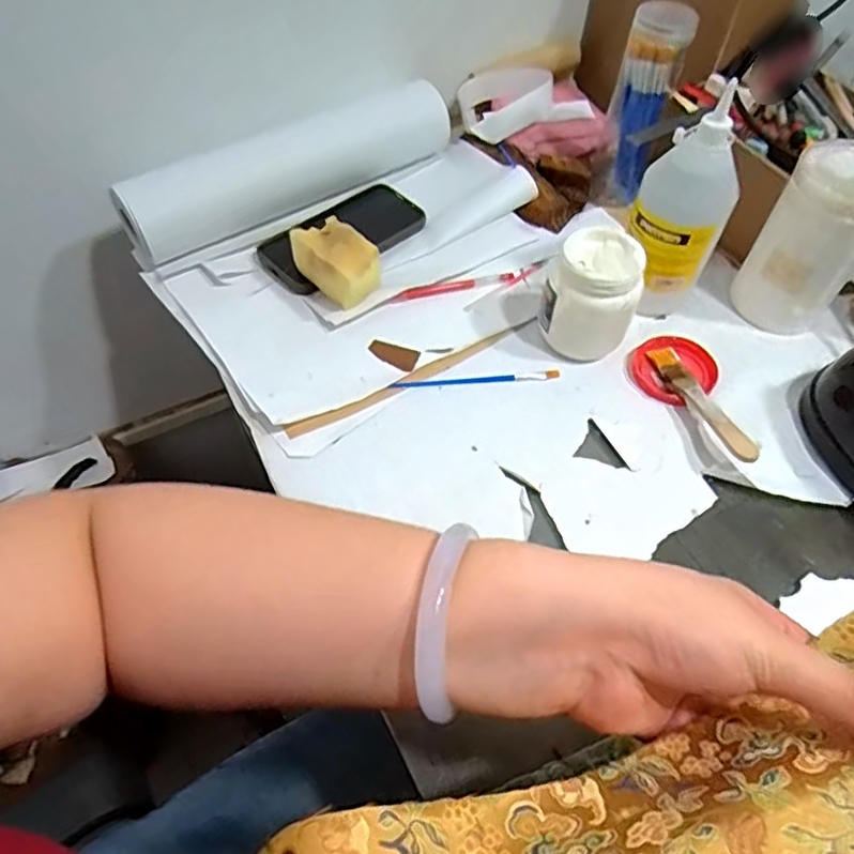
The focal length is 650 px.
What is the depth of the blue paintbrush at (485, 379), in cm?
55.8
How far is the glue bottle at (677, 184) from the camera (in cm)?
55.4
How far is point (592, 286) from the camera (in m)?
0.518
